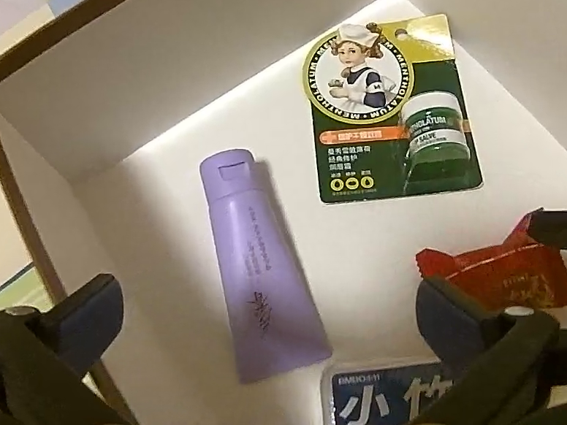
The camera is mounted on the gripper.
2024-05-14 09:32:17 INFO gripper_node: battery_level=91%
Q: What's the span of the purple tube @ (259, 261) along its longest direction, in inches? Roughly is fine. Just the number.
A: 4
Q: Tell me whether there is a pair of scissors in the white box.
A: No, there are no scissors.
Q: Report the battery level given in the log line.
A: The battery level is 91%.
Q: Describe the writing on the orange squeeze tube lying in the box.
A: The squeeze tube is actually purple, not orange, and it has small dark writing running along its length.
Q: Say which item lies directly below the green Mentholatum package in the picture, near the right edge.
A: The red wrapper lies below the green Mentholatum package.
